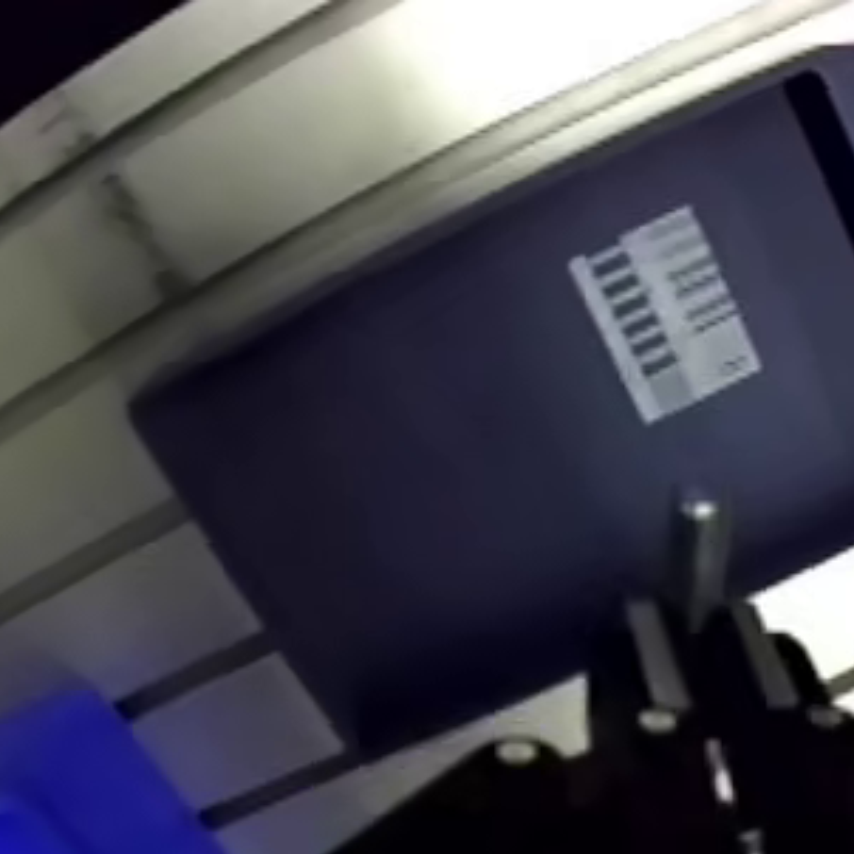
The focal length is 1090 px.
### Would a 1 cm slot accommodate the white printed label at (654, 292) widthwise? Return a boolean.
False

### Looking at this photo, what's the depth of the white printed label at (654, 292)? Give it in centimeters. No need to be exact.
28

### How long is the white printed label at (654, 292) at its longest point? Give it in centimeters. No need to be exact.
5

